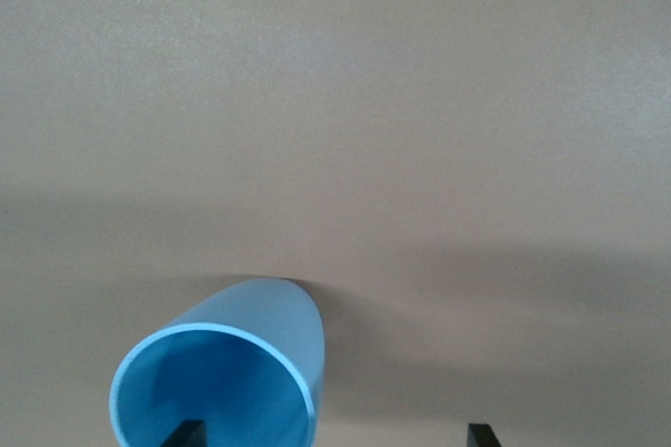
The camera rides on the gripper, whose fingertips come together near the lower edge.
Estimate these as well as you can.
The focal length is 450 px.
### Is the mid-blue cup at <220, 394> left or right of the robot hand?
left

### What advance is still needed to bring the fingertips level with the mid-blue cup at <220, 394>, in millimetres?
64 mm

